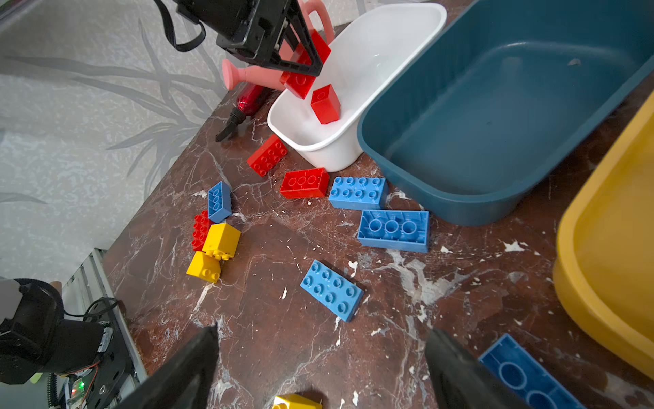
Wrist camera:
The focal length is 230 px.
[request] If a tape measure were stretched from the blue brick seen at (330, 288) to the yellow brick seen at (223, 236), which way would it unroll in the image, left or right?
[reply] left
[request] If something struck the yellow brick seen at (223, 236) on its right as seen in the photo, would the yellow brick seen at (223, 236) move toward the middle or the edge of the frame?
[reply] the edge
